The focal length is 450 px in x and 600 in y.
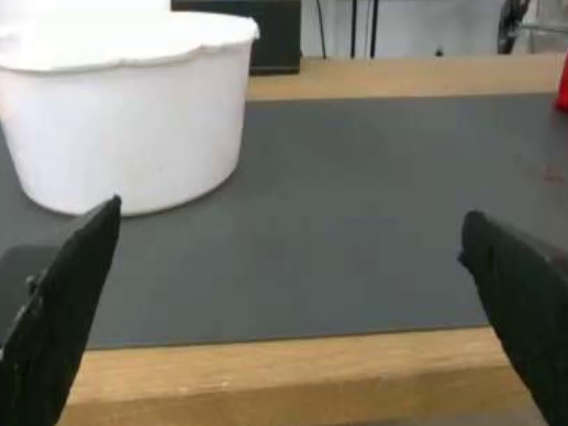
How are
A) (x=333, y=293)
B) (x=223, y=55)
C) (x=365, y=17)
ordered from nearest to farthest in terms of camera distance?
1. (x=333, y=293)
2. (x=223, y=55)
3. (x=365, y=17)

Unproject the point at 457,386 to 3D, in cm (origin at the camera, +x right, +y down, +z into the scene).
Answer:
(8.8, 6.6, 23.2)

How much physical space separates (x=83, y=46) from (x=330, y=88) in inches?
13.10

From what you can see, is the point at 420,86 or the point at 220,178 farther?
the point at 420,86

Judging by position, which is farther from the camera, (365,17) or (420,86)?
(365,17)

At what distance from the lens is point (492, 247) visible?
0.12 metres

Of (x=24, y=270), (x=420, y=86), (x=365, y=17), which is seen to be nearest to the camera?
(x=24, y=270)

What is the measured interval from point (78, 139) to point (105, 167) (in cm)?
2.2

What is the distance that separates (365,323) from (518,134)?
1.102 ft

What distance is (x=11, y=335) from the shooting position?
0.250 ft

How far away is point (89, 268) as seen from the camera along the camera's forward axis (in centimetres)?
10.8

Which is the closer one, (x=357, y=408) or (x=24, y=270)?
(x=24, y=270)

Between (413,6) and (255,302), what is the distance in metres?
3.17

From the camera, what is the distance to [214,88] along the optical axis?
12.79 inches

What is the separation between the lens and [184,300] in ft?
0.83

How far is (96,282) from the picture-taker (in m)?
0.11

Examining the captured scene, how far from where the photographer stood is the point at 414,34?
315.9 centimetres

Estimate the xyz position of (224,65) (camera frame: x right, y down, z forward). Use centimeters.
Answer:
(-4.4, -8.0, 32.4)

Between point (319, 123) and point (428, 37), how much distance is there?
2955 millimetres

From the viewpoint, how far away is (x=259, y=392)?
0.21 meters

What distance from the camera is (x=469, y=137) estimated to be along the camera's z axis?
477 millimetres

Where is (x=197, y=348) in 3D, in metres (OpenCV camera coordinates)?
(-0.045, 0.052, 0.226)

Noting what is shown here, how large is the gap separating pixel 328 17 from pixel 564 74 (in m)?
2.60
